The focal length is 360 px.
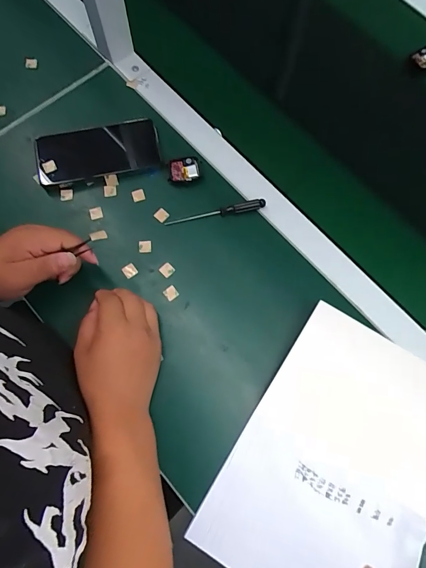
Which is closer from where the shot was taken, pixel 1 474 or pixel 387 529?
pixel 1 474

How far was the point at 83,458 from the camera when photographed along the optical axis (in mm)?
292

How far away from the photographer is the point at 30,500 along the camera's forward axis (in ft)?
0.716

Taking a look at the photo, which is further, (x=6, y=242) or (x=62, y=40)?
(x=62, y=40)

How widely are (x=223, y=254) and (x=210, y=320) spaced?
0.088m

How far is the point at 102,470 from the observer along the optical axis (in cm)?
32.1

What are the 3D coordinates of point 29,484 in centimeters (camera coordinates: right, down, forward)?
(-11.6, 12.7, 22.6)

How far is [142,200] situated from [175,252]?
0.088 meters

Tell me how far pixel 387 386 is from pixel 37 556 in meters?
0.365

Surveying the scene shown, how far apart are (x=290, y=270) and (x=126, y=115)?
32.2cm

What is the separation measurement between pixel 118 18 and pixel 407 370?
0.582 meters

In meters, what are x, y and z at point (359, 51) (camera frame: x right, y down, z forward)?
(0.245, -0.389, 0.597)

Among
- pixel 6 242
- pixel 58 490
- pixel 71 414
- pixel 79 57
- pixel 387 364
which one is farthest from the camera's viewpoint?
pixel 79 57

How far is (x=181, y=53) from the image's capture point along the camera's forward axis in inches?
22.91

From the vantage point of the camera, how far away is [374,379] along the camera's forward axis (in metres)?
0.410

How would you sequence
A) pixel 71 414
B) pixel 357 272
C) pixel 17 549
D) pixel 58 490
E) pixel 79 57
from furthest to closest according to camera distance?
1. pixel 79 57
2. pixel 357 272
3. pixel 71 414
4. pixel 58 490
5. pixel 17 549

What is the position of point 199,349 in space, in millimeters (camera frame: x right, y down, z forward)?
(-16, 78, 428)

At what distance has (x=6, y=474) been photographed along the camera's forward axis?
0.710 ft

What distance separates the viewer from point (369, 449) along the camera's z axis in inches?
15.65

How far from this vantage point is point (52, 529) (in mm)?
224

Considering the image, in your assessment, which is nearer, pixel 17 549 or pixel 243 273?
pixel 17 549

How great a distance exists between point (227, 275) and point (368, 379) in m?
0.206

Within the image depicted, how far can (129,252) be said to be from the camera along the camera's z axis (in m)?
0.461
